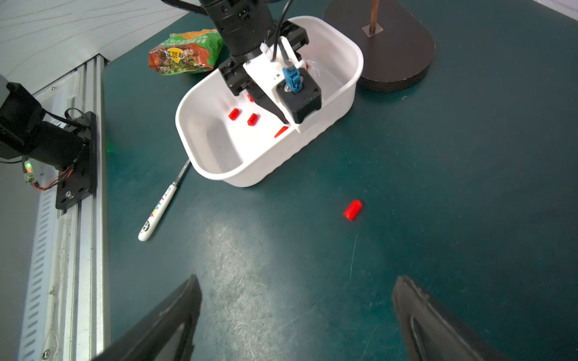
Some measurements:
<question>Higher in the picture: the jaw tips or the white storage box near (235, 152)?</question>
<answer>In the picture, the white storage box near (235, 152) appears higher than the jaw tips.</answer>
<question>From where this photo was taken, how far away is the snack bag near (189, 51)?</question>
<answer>Its depth is about 35.6 cm.</answer>
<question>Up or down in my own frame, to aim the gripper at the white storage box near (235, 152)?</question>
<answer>To aim directly at the white storage box near (235, 152), the end effector must shift, in its own frame, down.</answer>
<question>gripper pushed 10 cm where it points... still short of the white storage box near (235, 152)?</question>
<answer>yes</answer>
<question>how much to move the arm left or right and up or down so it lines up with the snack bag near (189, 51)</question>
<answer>Move 18.5 cm to the left and 11.3 cm up.</answer>
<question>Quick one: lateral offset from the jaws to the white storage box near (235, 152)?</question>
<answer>It comes to 9.3 cm to the left.</answer>
